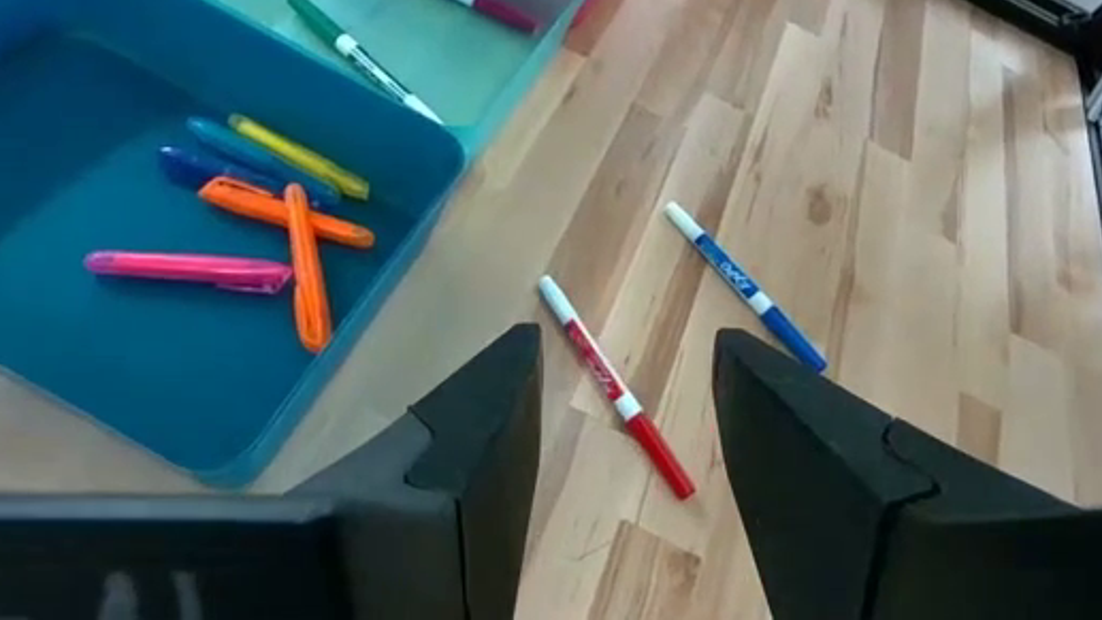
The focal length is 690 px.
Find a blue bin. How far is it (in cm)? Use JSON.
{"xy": [58, 54], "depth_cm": 37.3}
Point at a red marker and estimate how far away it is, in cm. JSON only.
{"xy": [642, 429], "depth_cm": 35.4}
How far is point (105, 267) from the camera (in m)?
0.314
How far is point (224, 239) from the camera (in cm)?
34.7
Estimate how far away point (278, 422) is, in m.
0.258
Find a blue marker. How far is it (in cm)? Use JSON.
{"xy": [779, 324], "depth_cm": 41.1}
